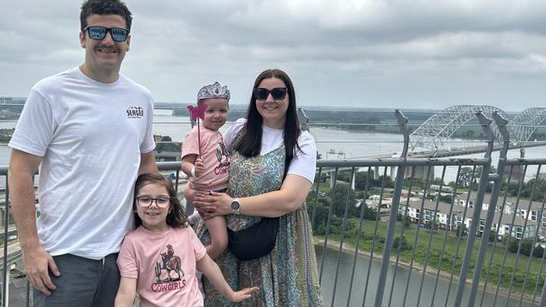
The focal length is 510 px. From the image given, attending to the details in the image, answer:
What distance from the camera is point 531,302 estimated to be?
4980 millimetres

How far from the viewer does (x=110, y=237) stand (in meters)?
2.31

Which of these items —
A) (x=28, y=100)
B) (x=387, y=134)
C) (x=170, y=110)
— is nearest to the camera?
(x=28, y=100)

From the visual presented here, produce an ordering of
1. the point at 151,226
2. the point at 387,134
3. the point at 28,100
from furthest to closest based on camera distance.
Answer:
1. the point at 387,134
2. the point at 151,226
3. the point at 28,100

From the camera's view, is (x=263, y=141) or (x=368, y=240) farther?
(x=368, y=240)

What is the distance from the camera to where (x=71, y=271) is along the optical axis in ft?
7.26

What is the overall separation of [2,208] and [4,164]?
452mm

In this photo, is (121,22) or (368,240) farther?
(368,240)

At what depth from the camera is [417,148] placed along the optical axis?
4.17 meters

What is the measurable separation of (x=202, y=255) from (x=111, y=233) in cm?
50

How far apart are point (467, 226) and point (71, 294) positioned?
132 inches

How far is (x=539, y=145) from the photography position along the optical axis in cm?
447

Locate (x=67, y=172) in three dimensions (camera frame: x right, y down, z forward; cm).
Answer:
(-88, 8, 219)

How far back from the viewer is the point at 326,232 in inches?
154

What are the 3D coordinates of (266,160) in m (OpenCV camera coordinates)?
(-0.03, 0.04, 2.69)

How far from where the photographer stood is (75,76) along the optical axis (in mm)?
2205

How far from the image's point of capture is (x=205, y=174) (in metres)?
2.69

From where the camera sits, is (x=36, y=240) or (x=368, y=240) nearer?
(x=36, y=240)

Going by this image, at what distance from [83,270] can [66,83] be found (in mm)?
812

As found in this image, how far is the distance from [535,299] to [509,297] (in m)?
0.46

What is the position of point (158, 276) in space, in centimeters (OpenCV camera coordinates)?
(-55, 59, 246)

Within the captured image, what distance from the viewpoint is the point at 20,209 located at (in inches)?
82.9

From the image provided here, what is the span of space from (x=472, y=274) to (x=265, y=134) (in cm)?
289
